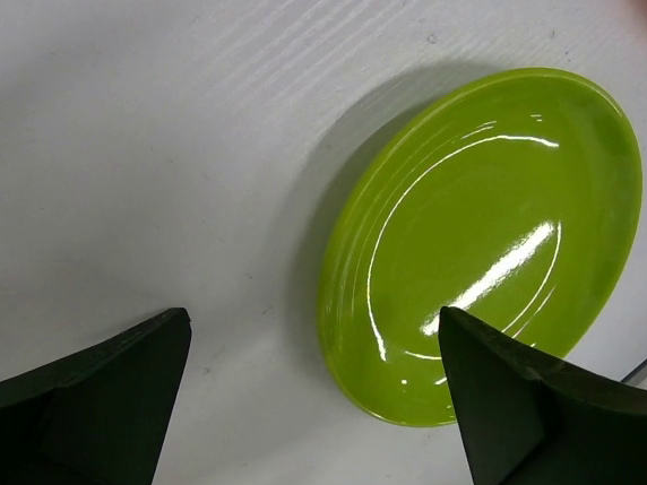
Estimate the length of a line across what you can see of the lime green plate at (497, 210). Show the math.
Physical span ≈ 14.5 cm
Opposite edges: (341, 385), (618, 107)
Span in the image = √((618 − 341)² + (385 − 107)²) = 392 px
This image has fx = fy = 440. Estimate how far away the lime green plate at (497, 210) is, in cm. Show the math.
Depth = focal length × physical span ÷ span in the image = 440 × 14.5 ÷ 392 = 16.3 cm
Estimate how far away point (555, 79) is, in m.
0.14
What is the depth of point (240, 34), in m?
0.12
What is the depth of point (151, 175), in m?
0.13
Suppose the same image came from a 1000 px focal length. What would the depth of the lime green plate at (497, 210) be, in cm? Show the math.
Depth = focal length × physical span ÷ span in the image = 1000 × 14.5 ÷ 392 = 37.0 cm
